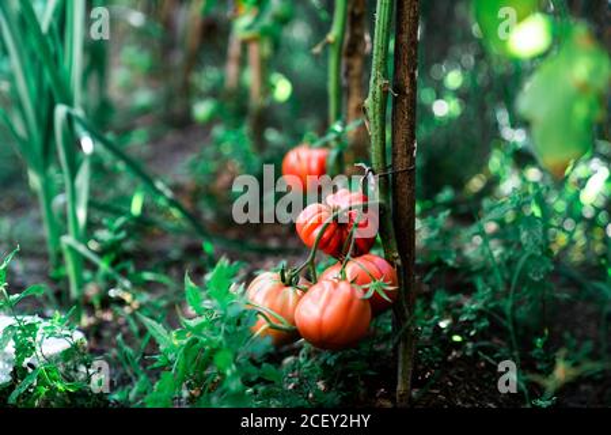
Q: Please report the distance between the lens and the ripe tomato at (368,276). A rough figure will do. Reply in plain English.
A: Roughly 109 cm.
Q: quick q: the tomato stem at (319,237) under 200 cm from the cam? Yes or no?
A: Yes.
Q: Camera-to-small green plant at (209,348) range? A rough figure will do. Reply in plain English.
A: Estimated at 106 cm.
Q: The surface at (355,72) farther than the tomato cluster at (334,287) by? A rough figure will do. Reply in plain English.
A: Approximately 40 cm.
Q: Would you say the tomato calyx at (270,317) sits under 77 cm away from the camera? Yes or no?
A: No.
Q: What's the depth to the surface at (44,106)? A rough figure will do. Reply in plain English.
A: I'd say 150 cm.
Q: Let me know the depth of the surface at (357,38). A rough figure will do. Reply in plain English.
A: The depth is 147 cm.
